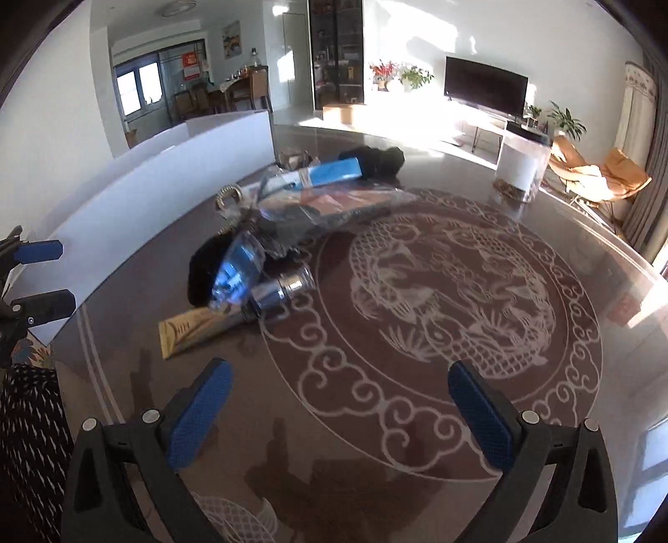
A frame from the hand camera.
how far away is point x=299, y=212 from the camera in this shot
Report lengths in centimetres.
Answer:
20.1 centimetres
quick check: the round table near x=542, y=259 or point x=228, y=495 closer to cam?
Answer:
point x=228, y=495
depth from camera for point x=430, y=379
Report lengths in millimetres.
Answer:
157 millimetres
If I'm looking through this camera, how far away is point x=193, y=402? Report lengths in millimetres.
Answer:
75 millimetres
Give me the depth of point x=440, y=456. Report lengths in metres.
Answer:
0.122 metres
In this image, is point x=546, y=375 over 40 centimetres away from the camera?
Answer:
no
